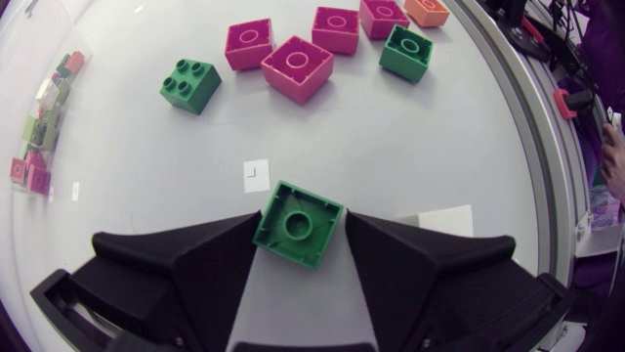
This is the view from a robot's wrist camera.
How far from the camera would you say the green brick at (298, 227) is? 3.8 inches
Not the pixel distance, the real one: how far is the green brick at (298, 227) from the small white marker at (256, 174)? 1.7 inches
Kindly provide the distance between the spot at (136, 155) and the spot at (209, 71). 3.3 inches
